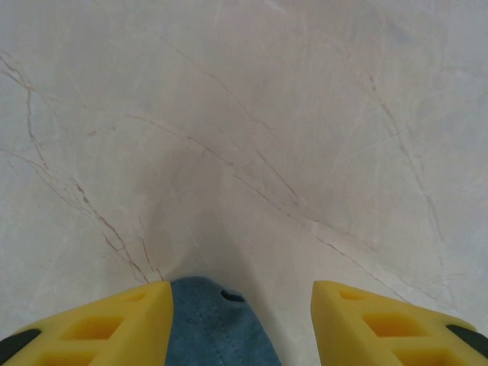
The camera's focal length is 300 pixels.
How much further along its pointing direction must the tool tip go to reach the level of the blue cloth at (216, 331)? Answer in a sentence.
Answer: The forward distance from the fingertips along the approach axis to the blue cloth at (216, 331) is 0.5 cm.
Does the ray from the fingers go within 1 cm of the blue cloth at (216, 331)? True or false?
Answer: False.
